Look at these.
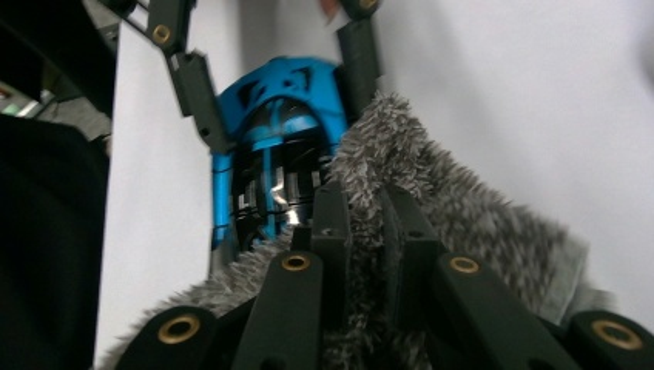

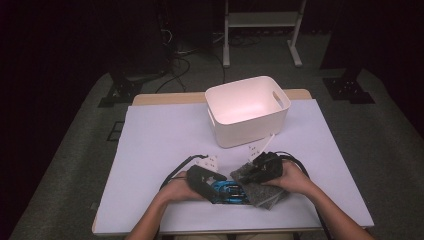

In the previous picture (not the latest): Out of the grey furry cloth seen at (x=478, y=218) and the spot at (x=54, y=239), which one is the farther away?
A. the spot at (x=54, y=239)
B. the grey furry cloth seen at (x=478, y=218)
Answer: A.
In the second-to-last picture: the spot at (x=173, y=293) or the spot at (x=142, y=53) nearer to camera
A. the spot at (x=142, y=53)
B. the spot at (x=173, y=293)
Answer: B.
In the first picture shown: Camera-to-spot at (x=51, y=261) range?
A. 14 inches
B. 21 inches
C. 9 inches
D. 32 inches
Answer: C.
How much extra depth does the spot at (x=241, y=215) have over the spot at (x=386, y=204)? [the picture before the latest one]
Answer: 1 inch
